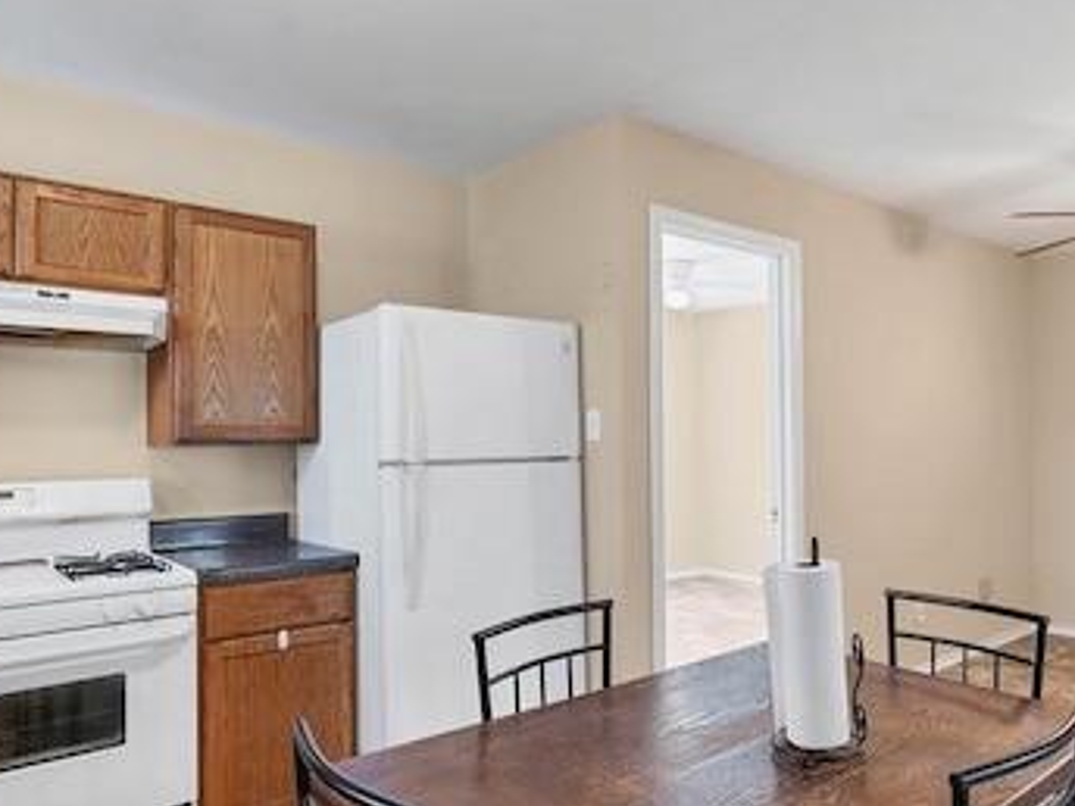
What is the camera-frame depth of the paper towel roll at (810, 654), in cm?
144.4
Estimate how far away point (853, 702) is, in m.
1.476
